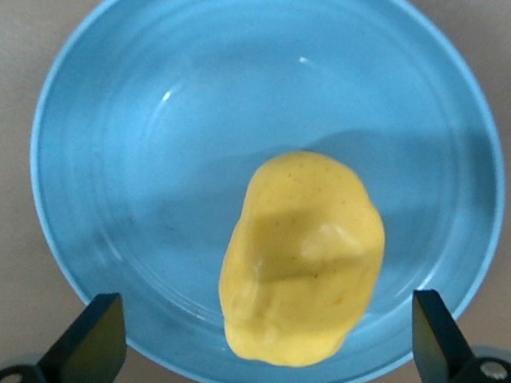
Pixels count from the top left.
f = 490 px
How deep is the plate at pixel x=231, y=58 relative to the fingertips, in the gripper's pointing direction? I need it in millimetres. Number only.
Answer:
56
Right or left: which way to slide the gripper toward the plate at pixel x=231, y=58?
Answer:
left
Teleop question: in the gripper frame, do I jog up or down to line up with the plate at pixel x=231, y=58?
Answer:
up
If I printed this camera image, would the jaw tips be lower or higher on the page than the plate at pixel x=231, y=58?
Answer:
lower
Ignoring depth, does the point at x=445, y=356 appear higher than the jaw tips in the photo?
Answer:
no
